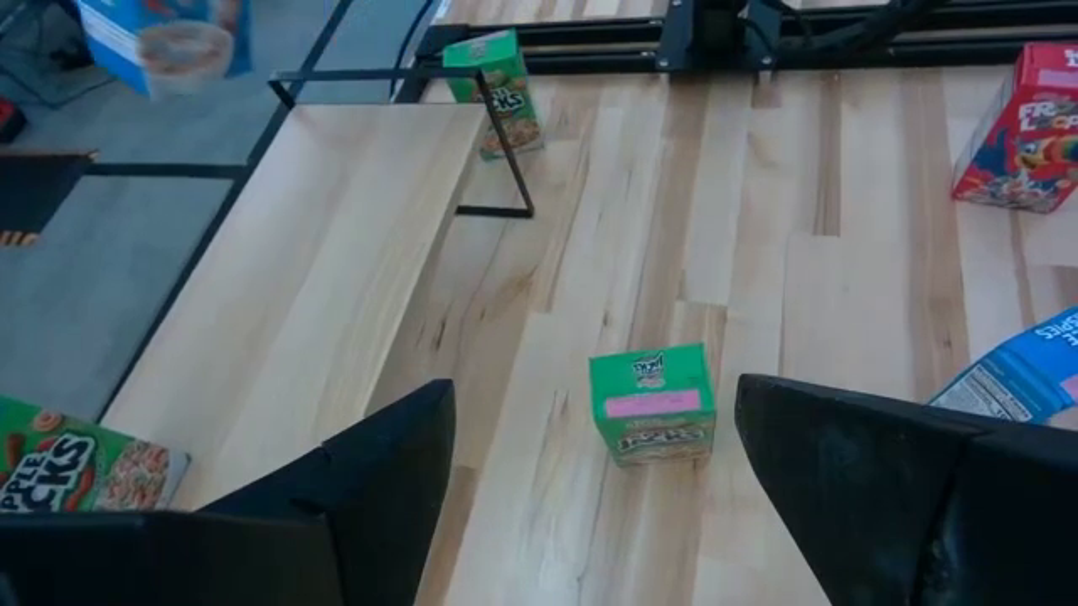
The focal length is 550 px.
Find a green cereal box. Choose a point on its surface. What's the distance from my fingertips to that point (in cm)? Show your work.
Where the fingertips would meet: pixel (594, 403), depth ≈ 11.0 cm
Green cereal box: pixel (652, 401), depth ≈ 32.1 cm
Ahead = object depth − fingertip depth = 32.1 − 11.0 = 21.1 cm
Right of the fingertips ≈ 5.4 cm
Down from the fingertips ≈ 3.6 cm
Distance = √(ahead² + right² + down²) = √(21.1² + 5.4² + 3.6²) = 22.1 cm
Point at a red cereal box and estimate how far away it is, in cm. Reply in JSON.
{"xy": [1016, 169], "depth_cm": 42.6}
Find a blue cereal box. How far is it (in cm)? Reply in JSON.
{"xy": [170, 44], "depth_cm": 30.1}
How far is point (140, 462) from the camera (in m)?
0.308
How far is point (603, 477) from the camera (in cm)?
42.7
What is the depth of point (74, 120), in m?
2.469
